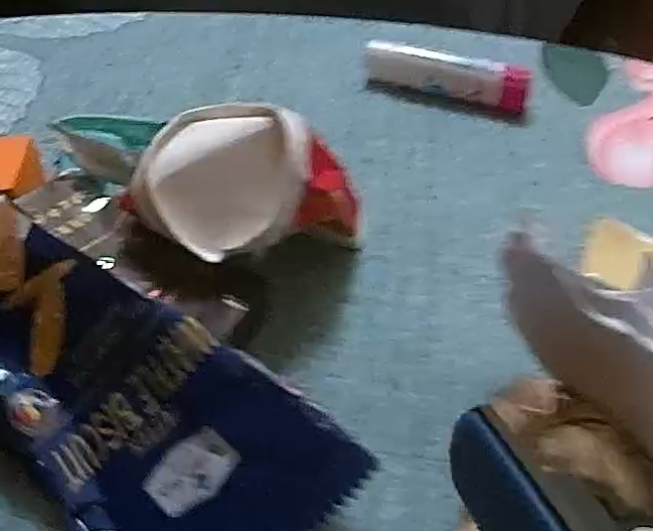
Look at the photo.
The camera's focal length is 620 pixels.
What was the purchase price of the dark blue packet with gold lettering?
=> The purchase price of the packet cannot be determined from the photo.
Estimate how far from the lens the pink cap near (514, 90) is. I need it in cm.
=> 29.0 centimetres
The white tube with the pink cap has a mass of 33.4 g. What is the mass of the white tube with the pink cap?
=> 33.4 g
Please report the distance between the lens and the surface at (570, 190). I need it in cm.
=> 26.0 centimetres
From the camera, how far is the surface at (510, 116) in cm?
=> 29.9 centimetres
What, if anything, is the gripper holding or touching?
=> It cannot be determined from the photo whether the gripper is holding or touching anything.
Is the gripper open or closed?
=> The photo does not show the gripper clearly enough to tell whether it is open or closed.
